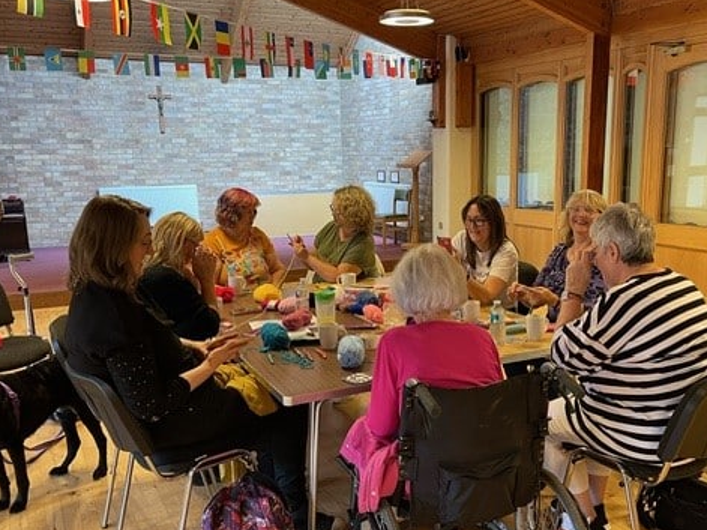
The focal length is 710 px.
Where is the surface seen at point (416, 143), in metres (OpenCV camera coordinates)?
(0.83, -1.58, 9.26)

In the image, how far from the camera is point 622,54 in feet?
19.5

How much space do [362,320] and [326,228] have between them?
1.27 meters

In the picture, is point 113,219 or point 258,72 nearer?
point 113,219

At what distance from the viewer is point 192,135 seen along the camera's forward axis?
10255 millimetres

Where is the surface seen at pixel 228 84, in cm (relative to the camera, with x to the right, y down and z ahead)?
(-177, -256, 1035)

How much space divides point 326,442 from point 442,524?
1.52m

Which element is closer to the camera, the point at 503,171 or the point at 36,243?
the point at 503,171

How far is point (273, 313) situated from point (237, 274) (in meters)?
0.57

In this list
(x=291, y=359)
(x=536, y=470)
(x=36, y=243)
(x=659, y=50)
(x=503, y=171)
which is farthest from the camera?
(x=36, y=243)

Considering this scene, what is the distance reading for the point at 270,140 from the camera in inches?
420

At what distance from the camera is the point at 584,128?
20.0ft

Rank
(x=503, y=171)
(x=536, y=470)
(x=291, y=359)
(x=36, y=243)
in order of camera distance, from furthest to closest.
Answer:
1. (x=36, y=243)
2. (x=503, y=171)
3. (x=291, y=359)
4. (x=536, y=470)

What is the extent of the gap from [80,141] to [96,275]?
332 inches

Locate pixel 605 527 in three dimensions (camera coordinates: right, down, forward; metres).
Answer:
(0.84, 0.88, 2.29)

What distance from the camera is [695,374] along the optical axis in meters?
1.88

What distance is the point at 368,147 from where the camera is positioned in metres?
10.4

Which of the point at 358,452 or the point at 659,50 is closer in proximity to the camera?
the point at 358,452

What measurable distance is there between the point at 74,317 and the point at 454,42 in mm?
6652

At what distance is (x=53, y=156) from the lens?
9.63 meters

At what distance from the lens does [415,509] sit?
5.73 ft

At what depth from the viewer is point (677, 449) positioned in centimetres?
183

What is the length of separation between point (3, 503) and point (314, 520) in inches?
53.1
